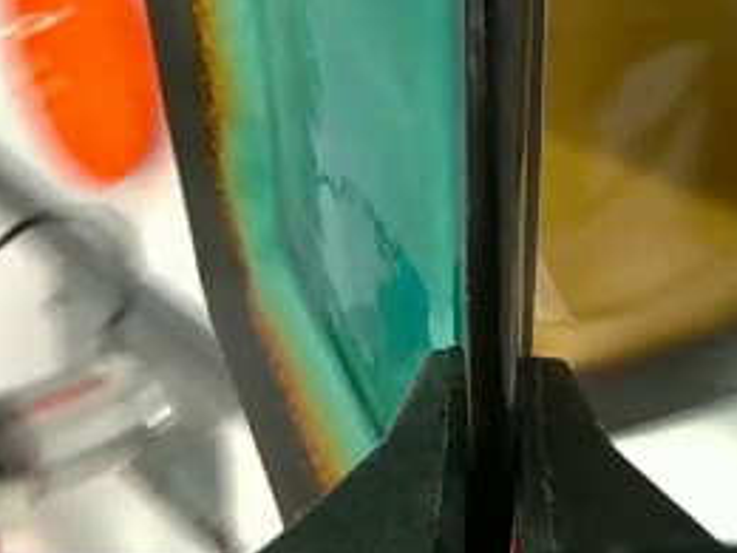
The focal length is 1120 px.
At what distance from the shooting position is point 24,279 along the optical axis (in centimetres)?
80.4

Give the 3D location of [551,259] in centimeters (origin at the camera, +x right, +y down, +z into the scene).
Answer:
(6.2, -0.6, 37.2)

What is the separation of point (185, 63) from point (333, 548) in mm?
191

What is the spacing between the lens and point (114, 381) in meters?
0.680

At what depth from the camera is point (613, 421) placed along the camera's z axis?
1.146ft

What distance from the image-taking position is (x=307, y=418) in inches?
10.27

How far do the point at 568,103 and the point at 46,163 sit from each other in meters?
0.455

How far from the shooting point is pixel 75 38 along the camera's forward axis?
61.4 cm

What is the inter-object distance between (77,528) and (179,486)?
0.752 feet

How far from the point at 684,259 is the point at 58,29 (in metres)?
0.420

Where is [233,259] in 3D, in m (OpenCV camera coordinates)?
(-0.031, -0.004, 0.271)

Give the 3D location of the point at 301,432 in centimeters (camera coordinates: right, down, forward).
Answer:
(-1.5, 3.6, 26.6)

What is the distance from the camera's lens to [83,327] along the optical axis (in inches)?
29.02

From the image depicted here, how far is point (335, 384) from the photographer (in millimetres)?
244

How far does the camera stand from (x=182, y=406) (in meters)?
0.659

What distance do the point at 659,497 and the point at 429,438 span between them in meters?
0.025

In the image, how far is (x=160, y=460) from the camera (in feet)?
2.289
